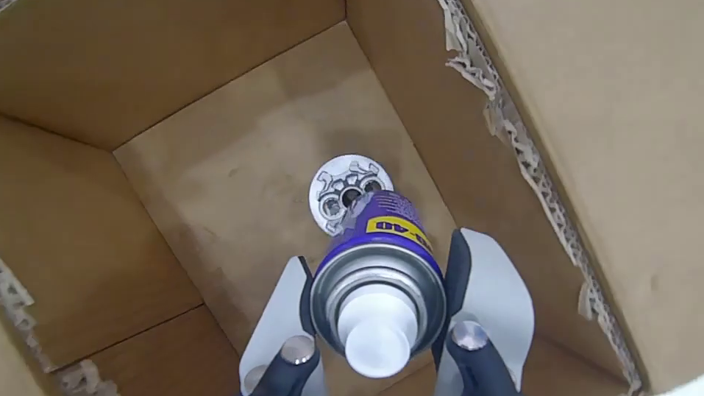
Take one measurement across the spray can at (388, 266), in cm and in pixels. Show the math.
Real size ≈ 3.7 cm
Endpoints: (318, 266), (438, 266)
Size in pixels = 438 − 318 = 120 px
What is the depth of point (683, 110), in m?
0.139
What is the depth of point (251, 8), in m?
0.216
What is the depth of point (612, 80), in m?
0.139
